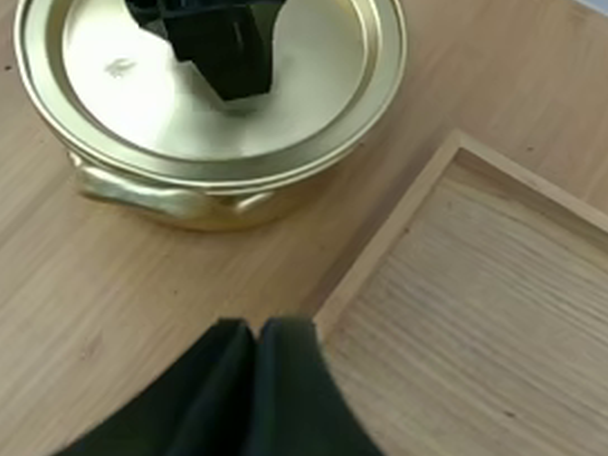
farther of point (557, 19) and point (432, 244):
point (557, 19)
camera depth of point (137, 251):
0.406 m
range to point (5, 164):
0.423 m
